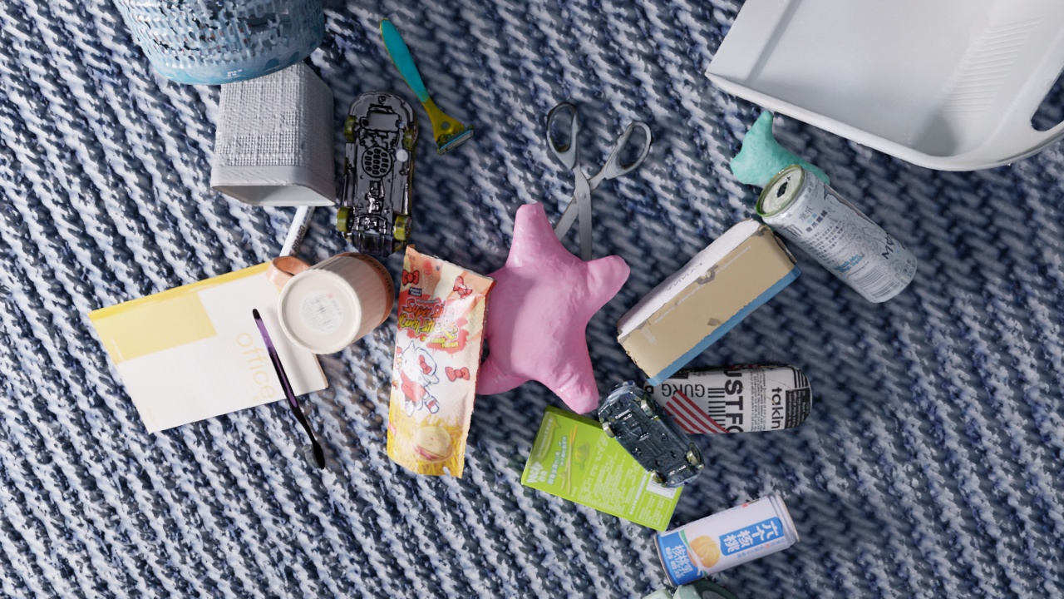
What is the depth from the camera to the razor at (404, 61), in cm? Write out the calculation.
Opposite edges: (385, 19), (451, 150)
True size parallel to the image plane ≈ 13.8 cm
Apparent size = √((451 - 385)² + (150 - 19)²) = 147 px
Focal length ≈ 760 px
Distance = focal length · true size / apparent size = 760 · 13.8 / 147 = 71.3 cm
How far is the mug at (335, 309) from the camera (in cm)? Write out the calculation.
Opposite edges: (285, 332), (387, 270)
True size parallel to the image plane ≈ 11.3 cm
Apparent size = √((387 - 285)² + (332 - 270)²) = 119 px
Distance = focal length · true size / apparent size = 760 · 11.3 / 119 = 72.2 cm
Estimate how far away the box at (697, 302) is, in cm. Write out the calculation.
Opposite edges: (629, 357), (780, 239)
True size parallel to the image plane ≈ 17.7 cm
Apparent size = √((780 - 629)² + (357 - 239)²) = 192 px
Distance = focal length · true size / apparent size = 760 · 17.7 / 192 = 70.1 cm
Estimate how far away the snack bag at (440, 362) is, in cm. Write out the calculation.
Opposite edges: (450, 263), (416, 473)
True size parallel to the image plane ≈ 20.6 cm
Apparent size = √((450 - 416)² + (473 - 263)²) = 213 px
Distance = focal length · true size / apparent size = 760 · 20.6 / 213 = 73.5 cm
